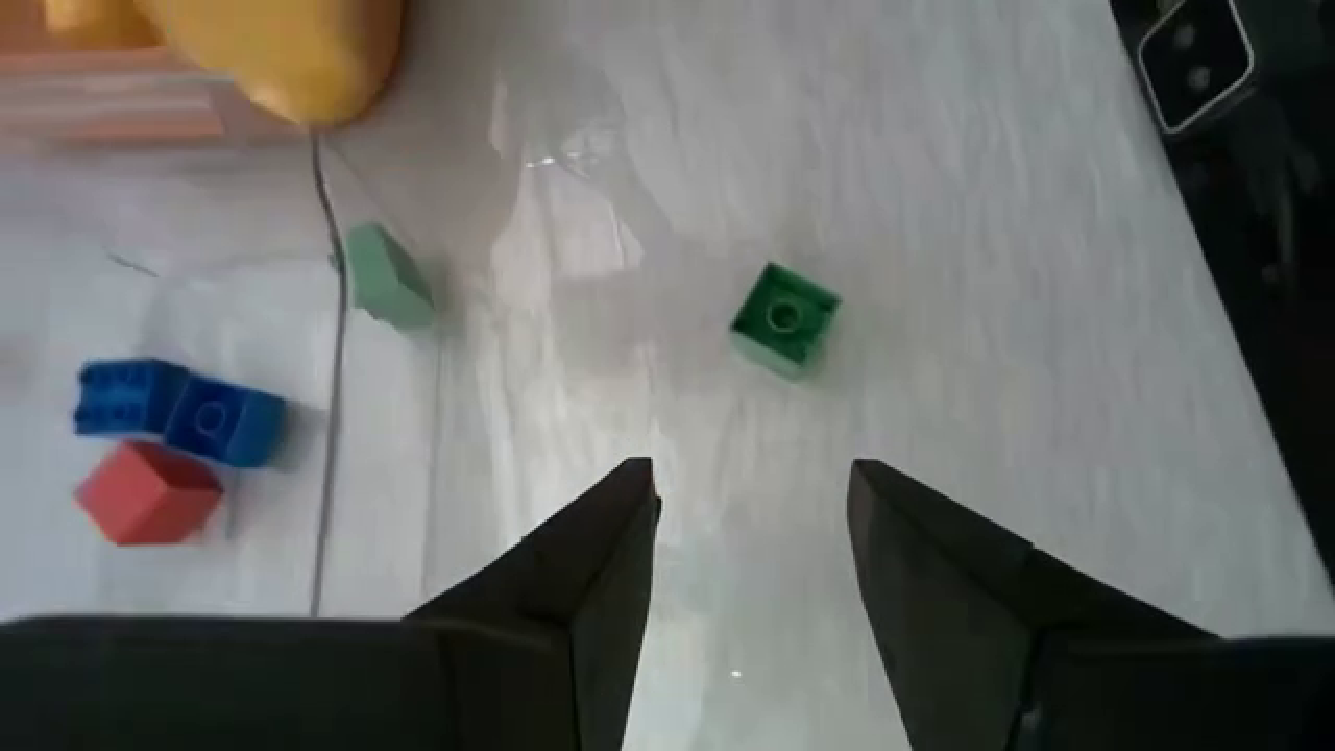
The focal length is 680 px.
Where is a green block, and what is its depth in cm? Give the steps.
Pixel: (781, 324)
Opposite edges: (761, 364), (804, 279)
Size in pixels = √((804 - 761)² + (364 - 279)²) = 95 px
Real size ≈ 3.7 cm
Depth = focal length × real size / size in pixels = 680 × 3.7 / 95 = 26.5 cm
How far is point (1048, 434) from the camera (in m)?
0.259
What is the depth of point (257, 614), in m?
0.276
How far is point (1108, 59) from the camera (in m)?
0.287
